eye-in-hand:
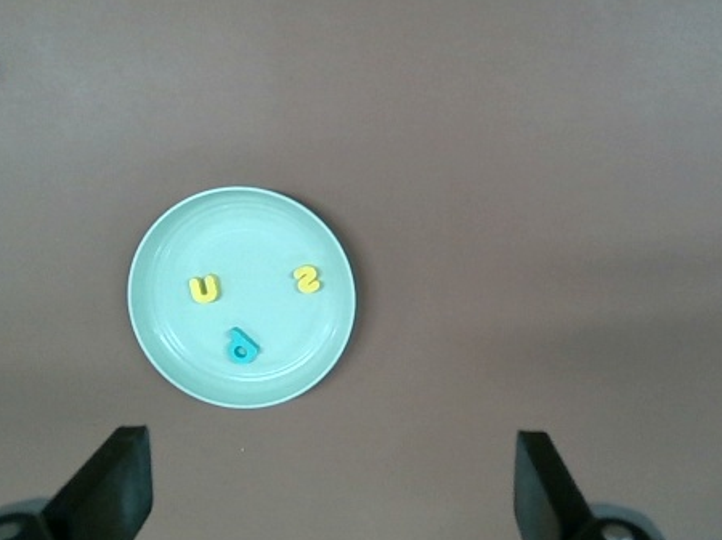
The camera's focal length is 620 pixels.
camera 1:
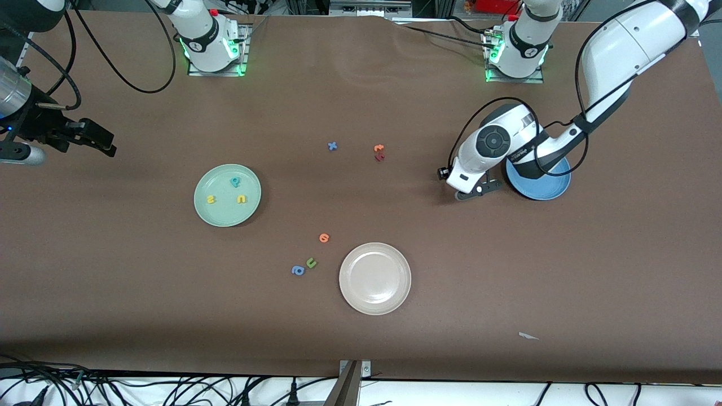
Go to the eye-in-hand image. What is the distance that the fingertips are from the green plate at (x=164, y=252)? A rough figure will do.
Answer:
About 0.43 meters straight-line.
